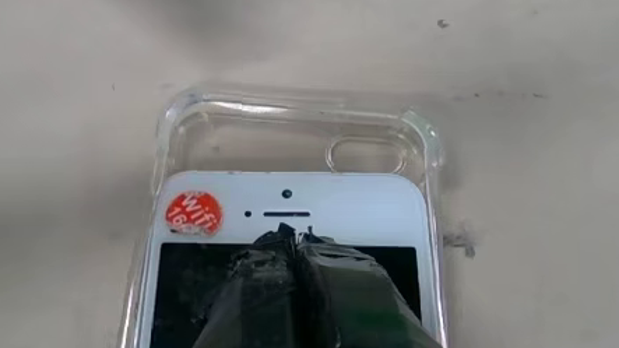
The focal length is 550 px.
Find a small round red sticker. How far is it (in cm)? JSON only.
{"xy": [194, 211], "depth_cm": 11.1}
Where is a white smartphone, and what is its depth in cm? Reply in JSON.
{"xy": [285, 215], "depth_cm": 11.0}
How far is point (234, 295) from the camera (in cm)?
7.5
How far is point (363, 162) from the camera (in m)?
0.120
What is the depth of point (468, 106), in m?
0.121
